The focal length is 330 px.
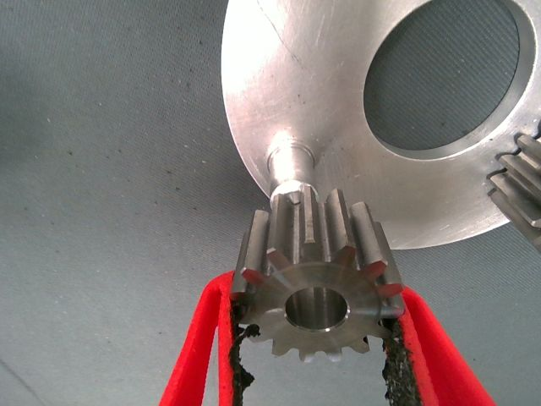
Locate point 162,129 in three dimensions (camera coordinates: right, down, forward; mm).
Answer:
(-40, -27, 117)

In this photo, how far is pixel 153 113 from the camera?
0.371 feet

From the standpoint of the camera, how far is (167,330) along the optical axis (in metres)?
0.186

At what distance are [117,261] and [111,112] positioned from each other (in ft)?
0.240

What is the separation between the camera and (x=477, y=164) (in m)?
0.125

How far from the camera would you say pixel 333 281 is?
0.244ft

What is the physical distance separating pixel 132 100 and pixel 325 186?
7.5 cm

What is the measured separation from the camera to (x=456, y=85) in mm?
110

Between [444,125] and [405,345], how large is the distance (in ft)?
0.273

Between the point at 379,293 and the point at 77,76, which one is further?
the point at 77,76

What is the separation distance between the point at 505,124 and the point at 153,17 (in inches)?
4.85

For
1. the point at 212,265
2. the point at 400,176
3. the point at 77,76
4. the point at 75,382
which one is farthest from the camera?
the point at 75,382

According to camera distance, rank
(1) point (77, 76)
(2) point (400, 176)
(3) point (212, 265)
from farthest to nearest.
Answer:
(3) point (212, 265) > (2) point (400, 176) > (1) point (77, 76)

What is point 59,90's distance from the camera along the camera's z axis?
0.355 ft

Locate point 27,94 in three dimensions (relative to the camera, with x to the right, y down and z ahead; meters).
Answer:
(-0.083, -0.038, 0.109)

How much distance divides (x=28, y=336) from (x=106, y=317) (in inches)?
2.06

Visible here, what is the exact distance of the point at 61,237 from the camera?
5.70 inches

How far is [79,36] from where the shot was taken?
0.326 ft

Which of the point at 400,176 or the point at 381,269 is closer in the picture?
the point at 381,269

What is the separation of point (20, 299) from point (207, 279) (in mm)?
99

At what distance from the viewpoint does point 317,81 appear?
0.106 m

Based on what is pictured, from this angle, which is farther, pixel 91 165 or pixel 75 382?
pixel 75 382

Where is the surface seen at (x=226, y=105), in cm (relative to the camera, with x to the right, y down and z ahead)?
(-1.6, -3.4, 11.1)
